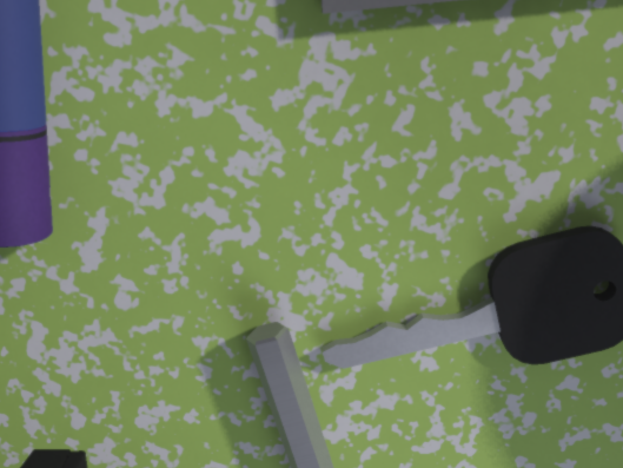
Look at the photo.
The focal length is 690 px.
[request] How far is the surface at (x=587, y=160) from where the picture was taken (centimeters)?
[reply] 12.4 centimeters or so.
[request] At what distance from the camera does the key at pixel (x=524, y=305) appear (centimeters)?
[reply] I'd say 13.0 centimeters.
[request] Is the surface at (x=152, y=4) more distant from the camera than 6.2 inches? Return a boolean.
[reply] False
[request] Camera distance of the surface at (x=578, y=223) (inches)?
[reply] 5.0 inches.
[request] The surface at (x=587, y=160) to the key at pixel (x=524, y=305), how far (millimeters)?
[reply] They're about 28 millimeters apart.
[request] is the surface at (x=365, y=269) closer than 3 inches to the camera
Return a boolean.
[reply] False
